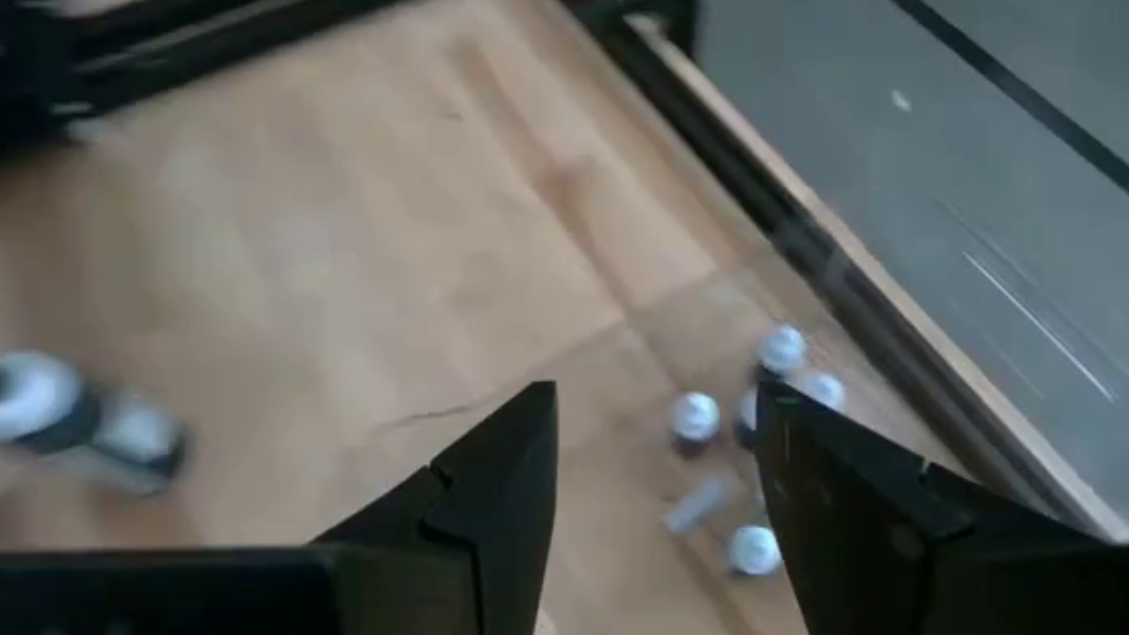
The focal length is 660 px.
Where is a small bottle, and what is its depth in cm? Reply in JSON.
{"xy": [37, 412], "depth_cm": 22.9}
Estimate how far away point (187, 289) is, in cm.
35.2
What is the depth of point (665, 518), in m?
0.30
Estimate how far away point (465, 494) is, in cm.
6.7
